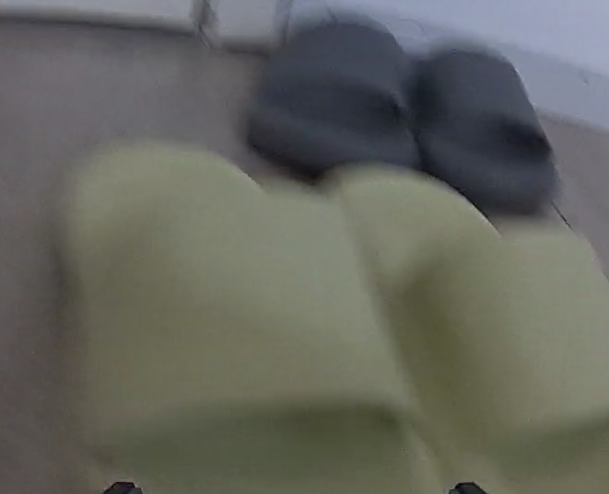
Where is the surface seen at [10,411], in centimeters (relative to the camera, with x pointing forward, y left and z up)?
(22.5, 10.6, -5.7)

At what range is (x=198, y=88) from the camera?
1.736 feet

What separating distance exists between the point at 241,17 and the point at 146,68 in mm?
109

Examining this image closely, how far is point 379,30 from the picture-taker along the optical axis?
0.493 metres

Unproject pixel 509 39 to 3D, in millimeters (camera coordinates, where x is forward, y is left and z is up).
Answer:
(652, -206, 214)

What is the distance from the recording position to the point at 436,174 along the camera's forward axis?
431 millimetres

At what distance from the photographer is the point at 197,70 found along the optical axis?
0.565 meters

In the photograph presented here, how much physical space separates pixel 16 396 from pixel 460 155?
0.314 m

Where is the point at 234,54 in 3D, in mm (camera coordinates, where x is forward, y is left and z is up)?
(617, 64, 179)

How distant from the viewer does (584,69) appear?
0.674 meters

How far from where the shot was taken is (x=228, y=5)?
593 millimetres

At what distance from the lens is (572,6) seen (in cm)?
63.7

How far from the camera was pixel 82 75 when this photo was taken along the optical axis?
516mm

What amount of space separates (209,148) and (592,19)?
0.453 meters

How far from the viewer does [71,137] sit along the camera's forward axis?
0.422 metres
